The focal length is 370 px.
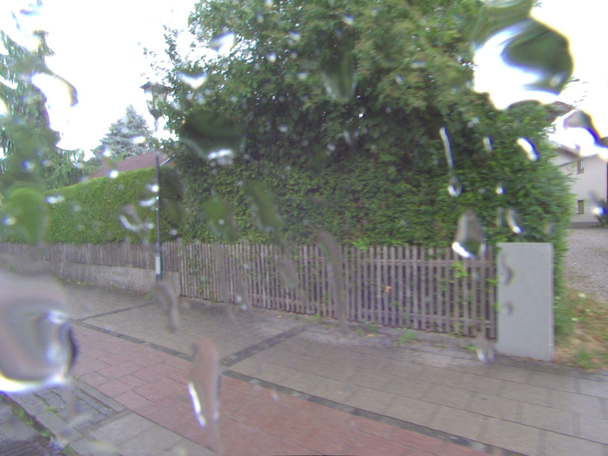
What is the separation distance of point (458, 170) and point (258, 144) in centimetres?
299

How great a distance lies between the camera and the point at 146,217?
7973mm

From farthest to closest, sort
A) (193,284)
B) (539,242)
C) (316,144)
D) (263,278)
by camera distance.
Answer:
(193,284) > (263,278) > (316,144) > (539,242)

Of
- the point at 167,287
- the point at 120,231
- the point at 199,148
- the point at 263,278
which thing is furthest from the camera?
the point at 120,231

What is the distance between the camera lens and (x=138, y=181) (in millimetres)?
8056

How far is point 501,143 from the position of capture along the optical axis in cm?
407

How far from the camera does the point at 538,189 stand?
150 inches

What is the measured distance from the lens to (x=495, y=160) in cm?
413

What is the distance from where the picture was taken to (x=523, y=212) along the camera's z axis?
3930 mm

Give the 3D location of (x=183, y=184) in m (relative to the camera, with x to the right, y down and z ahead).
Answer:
(-2.59, -0.89, 8.13)

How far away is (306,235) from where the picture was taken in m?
5.58

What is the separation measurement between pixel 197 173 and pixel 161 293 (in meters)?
2.48

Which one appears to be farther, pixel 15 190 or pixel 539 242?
pixel 15 190

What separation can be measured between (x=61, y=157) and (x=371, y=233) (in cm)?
2025

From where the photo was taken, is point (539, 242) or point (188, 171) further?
point (188, 171)

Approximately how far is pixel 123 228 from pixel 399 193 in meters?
6.63

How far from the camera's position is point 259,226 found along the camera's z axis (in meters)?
6.20

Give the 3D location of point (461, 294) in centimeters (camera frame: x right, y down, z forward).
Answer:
(180, 73, 419)

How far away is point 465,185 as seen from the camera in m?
4.35

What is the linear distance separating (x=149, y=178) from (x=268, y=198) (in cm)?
327

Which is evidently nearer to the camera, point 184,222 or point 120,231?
point 184,222

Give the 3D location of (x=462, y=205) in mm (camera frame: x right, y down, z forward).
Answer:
(1855, -255, 4316)

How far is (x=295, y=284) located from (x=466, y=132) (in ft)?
10.2
